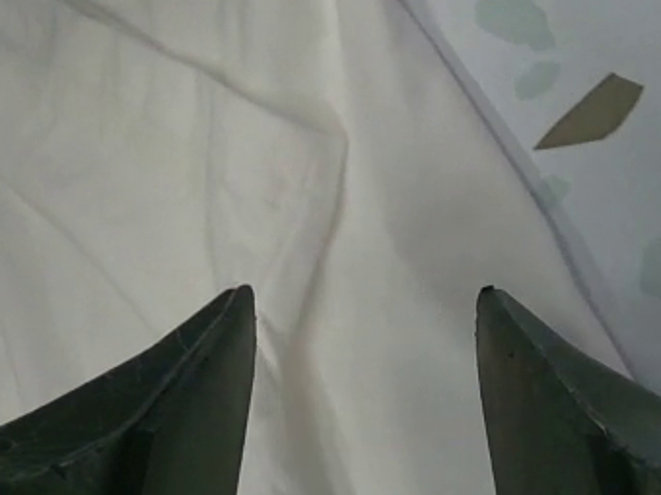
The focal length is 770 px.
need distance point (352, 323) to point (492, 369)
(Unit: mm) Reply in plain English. The distance from point (352, 323) to point (492, 369) is 81mm.
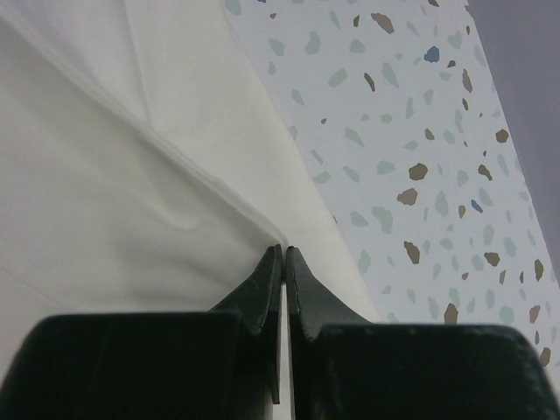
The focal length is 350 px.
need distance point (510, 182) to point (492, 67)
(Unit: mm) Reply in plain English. The distance from point (510, 182) to point (492, 67) is 108mm.
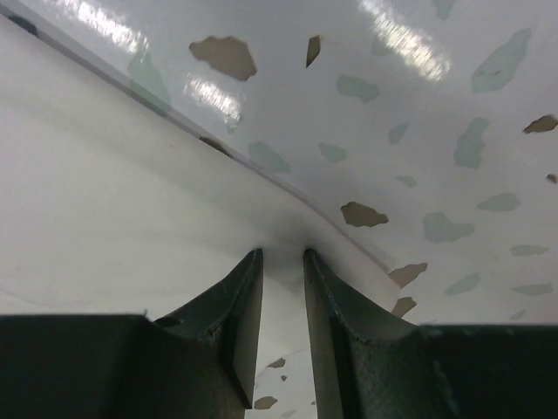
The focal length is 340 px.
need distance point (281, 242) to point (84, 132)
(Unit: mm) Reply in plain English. The distance from point (281, 242) to point (84, 132) is 87mm.
